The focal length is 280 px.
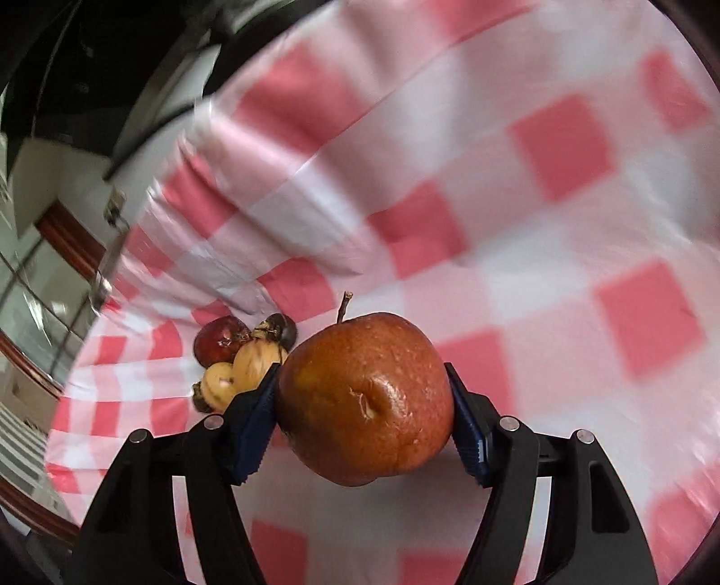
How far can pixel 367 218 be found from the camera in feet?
0.580

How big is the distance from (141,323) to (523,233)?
44.2 cm

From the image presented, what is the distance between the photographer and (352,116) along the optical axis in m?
0.117

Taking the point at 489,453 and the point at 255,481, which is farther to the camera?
the point at 255,481

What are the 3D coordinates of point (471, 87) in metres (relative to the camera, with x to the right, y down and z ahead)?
(0.057, -0.109, 0.103)

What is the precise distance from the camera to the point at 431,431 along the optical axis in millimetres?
75

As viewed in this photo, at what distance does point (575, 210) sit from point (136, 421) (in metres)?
0.471

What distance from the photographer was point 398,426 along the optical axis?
7.2 cm

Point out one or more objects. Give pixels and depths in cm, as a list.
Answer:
- russet-red apple (364,400): 7.4 cm

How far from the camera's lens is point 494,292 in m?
0.145

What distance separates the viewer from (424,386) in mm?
78

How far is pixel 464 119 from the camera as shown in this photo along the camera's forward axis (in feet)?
0.391

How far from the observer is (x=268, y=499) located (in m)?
0.144

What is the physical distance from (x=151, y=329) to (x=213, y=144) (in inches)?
11.77

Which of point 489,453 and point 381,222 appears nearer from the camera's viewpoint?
point 489,453

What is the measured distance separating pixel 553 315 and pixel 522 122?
0.106 m

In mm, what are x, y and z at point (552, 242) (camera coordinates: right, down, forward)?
(110, -33, 129)

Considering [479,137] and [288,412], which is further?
[479,137]
